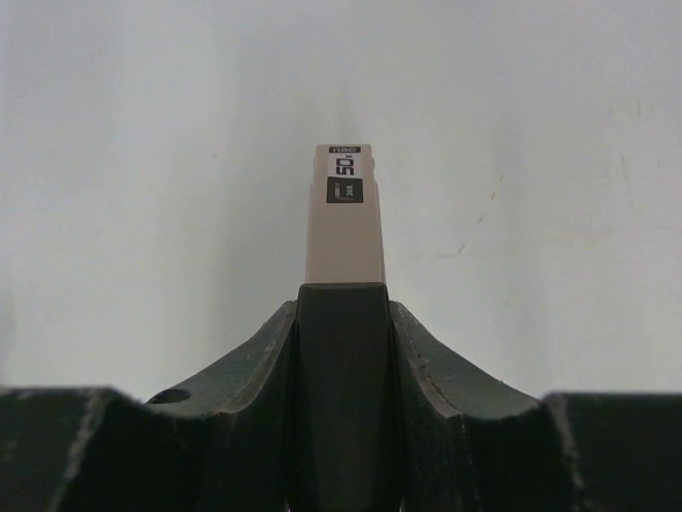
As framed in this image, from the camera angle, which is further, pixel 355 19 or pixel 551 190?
pixel 355 19

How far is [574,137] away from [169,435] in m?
0.269

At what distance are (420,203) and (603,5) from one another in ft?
0.528

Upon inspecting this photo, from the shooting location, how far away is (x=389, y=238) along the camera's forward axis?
26.2 centimetres

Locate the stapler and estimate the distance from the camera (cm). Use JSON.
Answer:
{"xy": [345, 213], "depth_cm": 17.2}

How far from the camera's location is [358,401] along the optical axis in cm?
11.5

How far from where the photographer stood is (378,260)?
158 millimetres

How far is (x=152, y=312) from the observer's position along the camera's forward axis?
0.281 meters

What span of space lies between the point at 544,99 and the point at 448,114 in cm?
5.5

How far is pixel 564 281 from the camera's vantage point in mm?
240

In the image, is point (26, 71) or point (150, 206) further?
point (26, 71)

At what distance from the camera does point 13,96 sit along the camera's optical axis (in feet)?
1.092

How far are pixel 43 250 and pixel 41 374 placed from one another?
0.081 m

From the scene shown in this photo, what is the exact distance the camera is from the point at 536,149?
256mm

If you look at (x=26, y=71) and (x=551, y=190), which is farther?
(x=26, y=71)

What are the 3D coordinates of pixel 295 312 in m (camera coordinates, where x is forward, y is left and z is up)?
(0.139, 0.014, -0.017)

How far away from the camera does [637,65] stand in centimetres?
25.4

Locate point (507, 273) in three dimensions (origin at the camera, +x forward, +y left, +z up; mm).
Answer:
(246, -91, -10)
